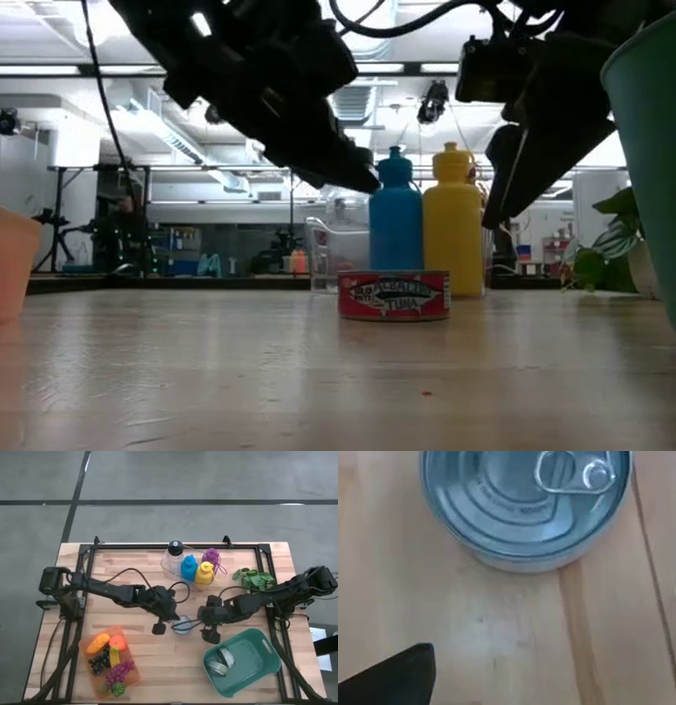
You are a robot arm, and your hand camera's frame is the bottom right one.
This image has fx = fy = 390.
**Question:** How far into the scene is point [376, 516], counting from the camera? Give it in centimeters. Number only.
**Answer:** 19.6

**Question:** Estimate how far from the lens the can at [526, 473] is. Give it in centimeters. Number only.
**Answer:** 16.6

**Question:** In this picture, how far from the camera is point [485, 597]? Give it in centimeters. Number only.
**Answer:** 18.5

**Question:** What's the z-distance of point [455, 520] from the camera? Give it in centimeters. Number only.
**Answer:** 16.2

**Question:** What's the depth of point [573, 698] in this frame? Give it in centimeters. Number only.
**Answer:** 17.3

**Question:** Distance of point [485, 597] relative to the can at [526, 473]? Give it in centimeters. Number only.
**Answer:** 5.9

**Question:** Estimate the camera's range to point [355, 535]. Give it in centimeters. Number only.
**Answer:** 19.5

